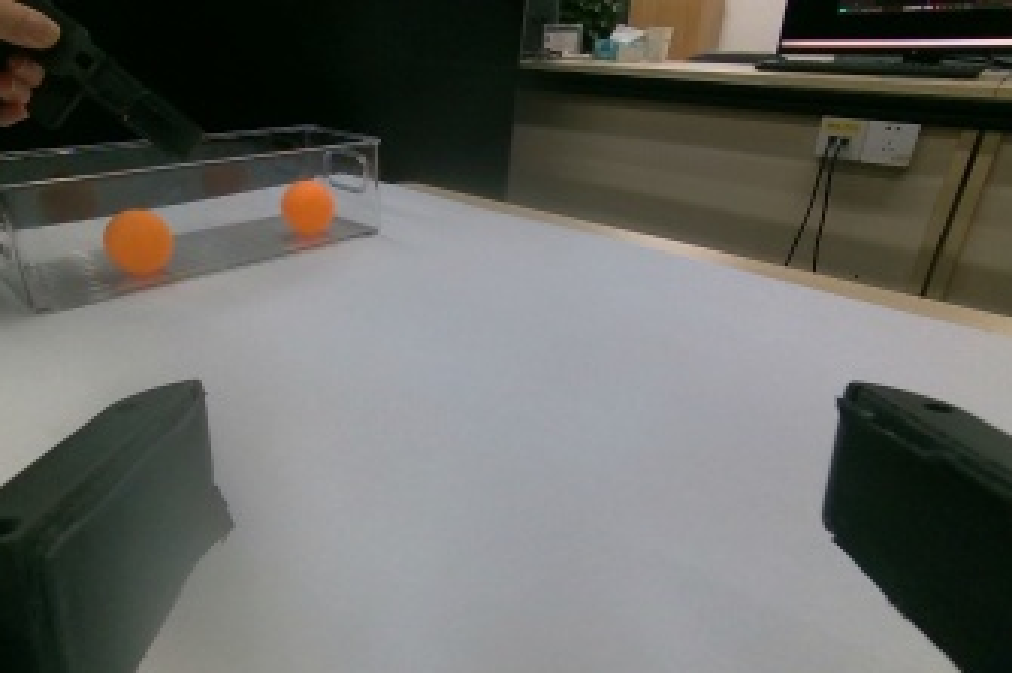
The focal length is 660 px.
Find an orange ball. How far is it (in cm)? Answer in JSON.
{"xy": [137, 233], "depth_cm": 38.7}
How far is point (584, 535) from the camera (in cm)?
21.5
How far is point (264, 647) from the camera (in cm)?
17.4
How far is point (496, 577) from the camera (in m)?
0.197
